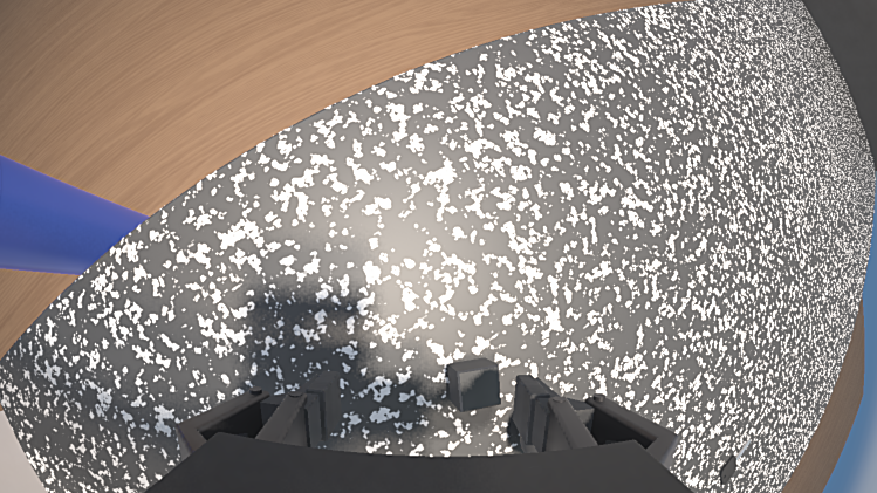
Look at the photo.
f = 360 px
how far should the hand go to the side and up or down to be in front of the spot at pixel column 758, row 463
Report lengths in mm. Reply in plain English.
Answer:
It needs 387 mm right and 179 mm down.
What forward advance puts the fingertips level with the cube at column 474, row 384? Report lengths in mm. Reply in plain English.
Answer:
About 30 mm along the axis.
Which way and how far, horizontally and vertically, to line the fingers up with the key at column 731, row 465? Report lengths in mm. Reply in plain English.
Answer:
307 mm right and 150 mm down in the gripper frame.
